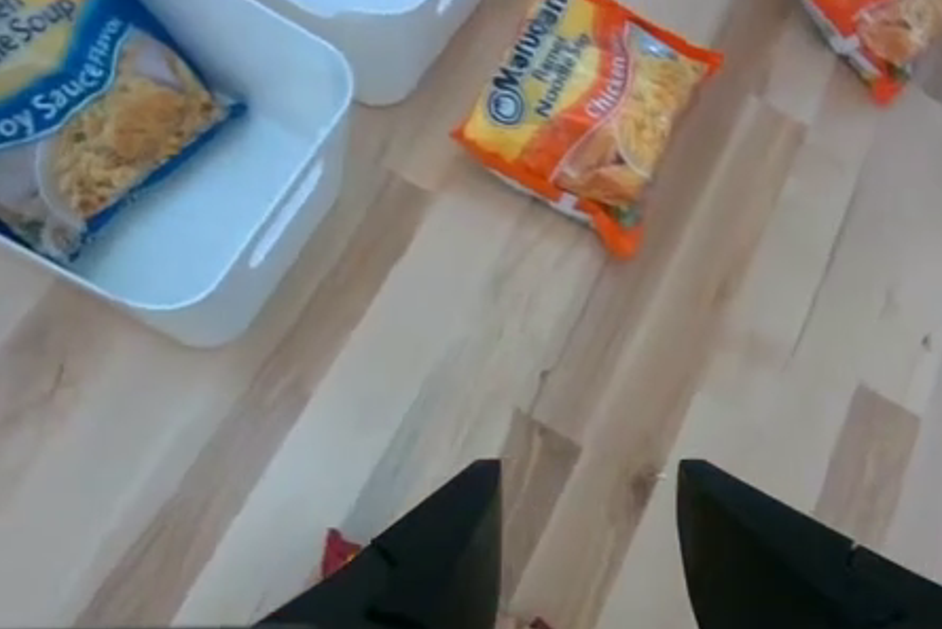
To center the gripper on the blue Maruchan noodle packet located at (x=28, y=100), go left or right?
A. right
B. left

B.

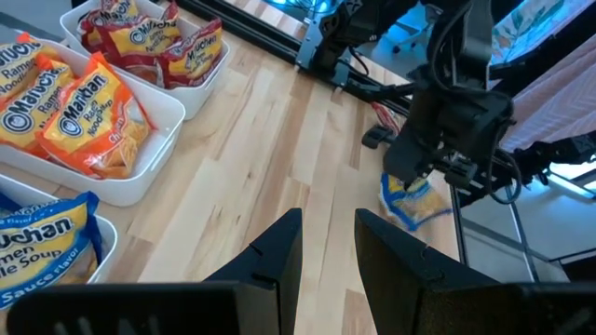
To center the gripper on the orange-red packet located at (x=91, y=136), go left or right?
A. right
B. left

B.

